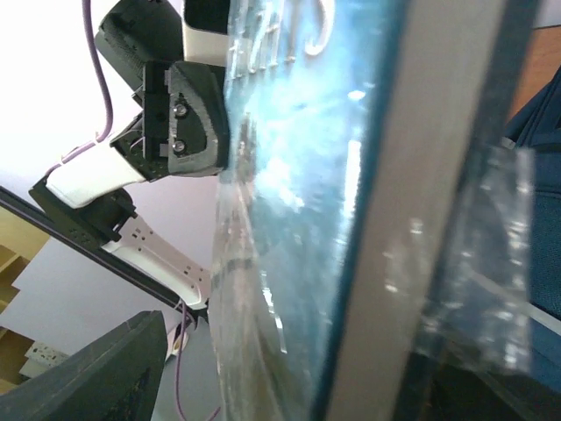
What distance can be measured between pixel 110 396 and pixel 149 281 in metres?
0.96

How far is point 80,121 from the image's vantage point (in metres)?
0.78

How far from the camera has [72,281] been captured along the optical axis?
36.50 inches

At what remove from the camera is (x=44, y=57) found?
72.2 cm

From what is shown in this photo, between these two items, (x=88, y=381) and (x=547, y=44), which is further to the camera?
(x=547, y=44)

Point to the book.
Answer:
(307,220)

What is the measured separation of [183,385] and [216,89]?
2.606ft

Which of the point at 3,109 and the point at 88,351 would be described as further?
the point at 3,109

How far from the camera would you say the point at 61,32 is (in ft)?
2.32

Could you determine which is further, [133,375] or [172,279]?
[172,279]

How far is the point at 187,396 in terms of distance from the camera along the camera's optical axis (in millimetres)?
751

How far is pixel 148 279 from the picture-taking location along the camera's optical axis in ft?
3.15

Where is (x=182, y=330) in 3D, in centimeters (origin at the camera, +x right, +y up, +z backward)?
(-28.0, -34.2, -97.4)

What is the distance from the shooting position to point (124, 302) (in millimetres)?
972

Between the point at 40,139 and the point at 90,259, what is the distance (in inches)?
12.61

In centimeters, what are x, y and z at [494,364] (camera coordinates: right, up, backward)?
(4.1, -3.0, -6.6)

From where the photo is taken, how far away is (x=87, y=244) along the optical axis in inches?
19.45

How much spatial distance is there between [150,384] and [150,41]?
10.02 inches
